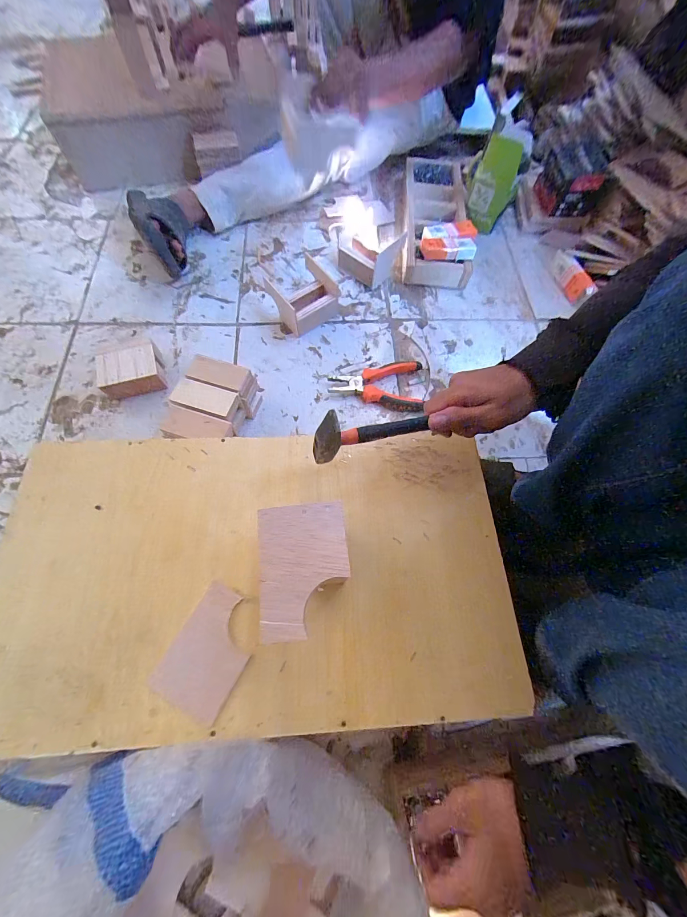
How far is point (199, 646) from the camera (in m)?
0.309
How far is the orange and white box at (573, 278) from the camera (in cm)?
69.8
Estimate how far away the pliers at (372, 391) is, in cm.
58.2
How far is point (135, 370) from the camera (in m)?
0.531
